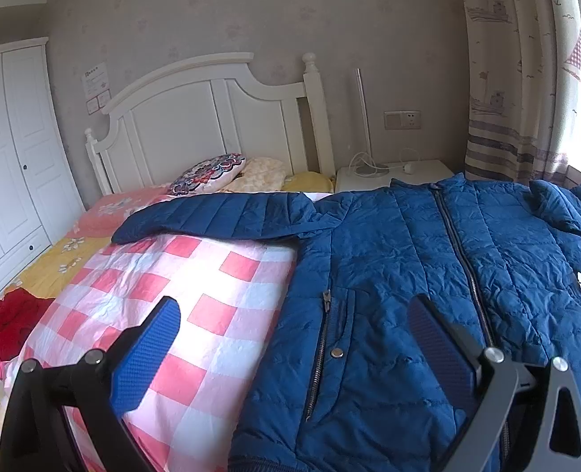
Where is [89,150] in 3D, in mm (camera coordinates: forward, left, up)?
(1384, 1313, 538)

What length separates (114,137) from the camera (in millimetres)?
1326

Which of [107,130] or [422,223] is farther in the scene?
[107,130]

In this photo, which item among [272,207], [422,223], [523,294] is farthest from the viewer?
[272,207]

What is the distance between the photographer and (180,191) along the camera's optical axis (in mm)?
1040

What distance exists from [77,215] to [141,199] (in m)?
0.96

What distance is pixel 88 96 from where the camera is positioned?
1243 millimetres

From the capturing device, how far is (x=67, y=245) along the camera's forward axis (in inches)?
45.14

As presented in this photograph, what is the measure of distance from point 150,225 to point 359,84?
971 mm

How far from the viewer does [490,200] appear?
1.508 ft

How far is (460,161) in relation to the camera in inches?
44.57

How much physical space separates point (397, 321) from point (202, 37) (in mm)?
1400

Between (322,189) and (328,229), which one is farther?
(322,189)

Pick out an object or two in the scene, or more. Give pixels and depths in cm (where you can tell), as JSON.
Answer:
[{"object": "red garment", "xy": [6, 325]}, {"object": "pink-and-white checked cover", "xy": [188, 285], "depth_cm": 39.1}, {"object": "nightstand", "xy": [393, 173]}, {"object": "white headboard", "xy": [206, 115], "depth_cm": 120.7}, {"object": "blue quilted jacket", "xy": [442, 285], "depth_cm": 30.9}]

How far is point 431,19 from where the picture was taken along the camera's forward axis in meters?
0.81

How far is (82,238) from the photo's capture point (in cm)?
118.2

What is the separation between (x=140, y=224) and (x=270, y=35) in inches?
39.84

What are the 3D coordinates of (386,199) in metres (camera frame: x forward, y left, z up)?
(0.547, -0.200, 0.074)
